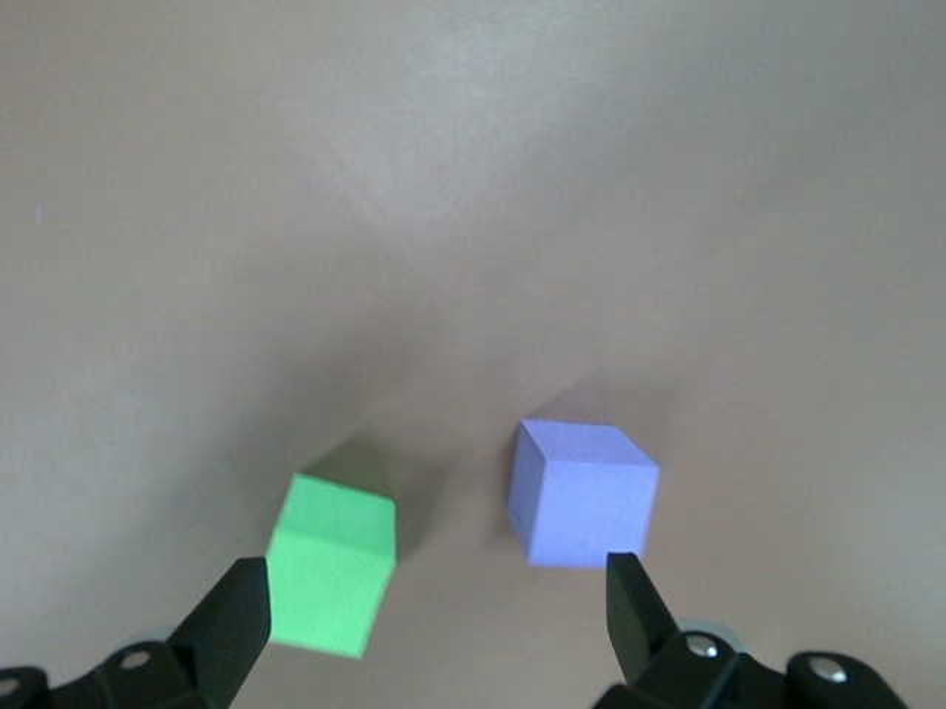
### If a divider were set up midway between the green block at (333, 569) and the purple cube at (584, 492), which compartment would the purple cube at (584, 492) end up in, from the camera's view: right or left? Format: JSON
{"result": "right"}

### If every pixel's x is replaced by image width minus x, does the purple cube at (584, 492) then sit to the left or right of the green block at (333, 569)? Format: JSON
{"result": "left"}

